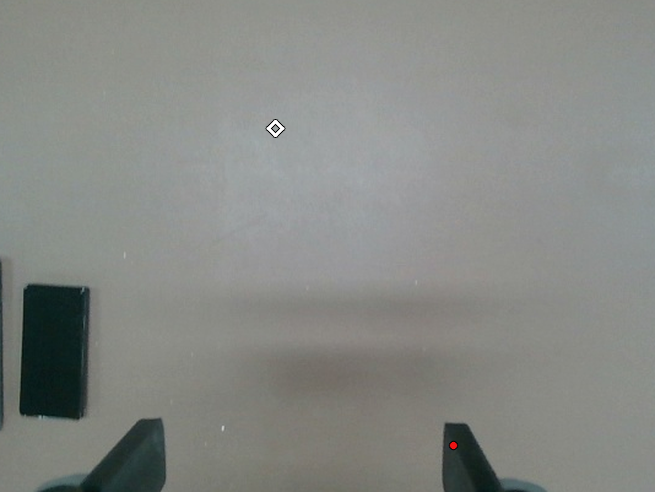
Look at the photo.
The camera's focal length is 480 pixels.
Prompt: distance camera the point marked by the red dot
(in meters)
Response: The depth of the point marked by the red dot is 0.13 metres.

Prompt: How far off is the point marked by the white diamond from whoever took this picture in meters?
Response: Relative to the camera, the point marked by the white diamond sits at a depth of 0.55 metres.

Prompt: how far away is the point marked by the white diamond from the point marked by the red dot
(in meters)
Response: Taking depth into account, the point marked by the red dot and the point marked by the white diamond are 0.47 metres apart.

